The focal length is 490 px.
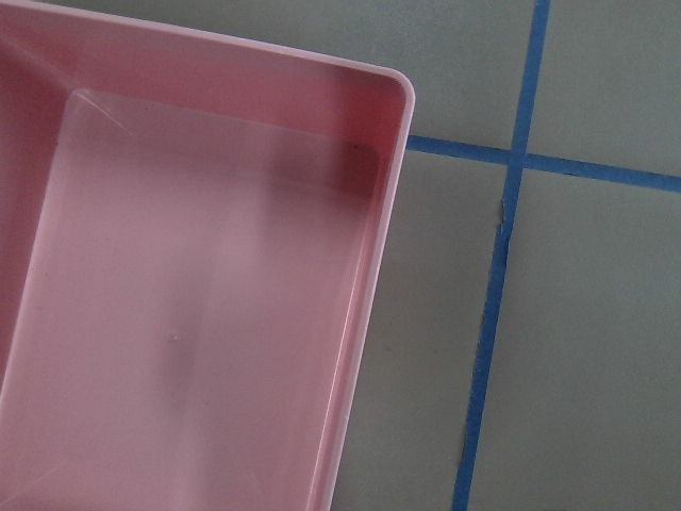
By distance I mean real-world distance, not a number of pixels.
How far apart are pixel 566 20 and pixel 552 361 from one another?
23.2 centimetres

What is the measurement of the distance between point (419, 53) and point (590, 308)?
0.679ft

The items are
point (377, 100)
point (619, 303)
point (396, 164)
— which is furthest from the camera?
point (619, 303)

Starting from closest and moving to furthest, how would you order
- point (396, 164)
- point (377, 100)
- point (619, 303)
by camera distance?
point (396, 164) → point (377, 100) → point (619, 303)

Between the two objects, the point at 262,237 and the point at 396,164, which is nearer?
the point at 396,164

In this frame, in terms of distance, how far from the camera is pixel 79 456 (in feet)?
1.10

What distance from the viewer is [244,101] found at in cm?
31.1

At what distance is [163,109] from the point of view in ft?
1.12

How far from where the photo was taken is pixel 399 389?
330mm

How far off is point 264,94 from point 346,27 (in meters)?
0.09

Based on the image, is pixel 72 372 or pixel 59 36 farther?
pixel 72 372

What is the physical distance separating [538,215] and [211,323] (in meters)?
0.23

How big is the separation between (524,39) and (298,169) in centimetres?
17.8

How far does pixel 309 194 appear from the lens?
1.103 ft

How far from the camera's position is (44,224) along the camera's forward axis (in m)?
0.34

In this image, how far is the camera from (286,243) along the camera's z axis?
33.6cm

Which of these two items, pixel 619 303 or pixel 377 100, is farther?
pixel 619 303

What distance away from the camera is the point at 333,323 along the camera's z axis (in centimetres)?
33.3

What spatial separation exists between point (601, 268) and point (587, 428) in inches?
4.17

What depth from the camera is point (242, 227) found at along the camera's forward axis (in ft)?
1.11

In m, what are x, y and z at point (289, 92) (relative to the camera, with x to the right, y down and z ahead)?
(-0.030, -0.093, 0.282)

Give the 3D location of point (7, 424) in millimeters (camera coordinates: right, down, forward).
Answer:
(-231, 118, 339)

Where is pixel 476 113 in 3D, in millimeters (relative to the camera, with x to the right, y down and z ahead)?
(91, -96, 335)
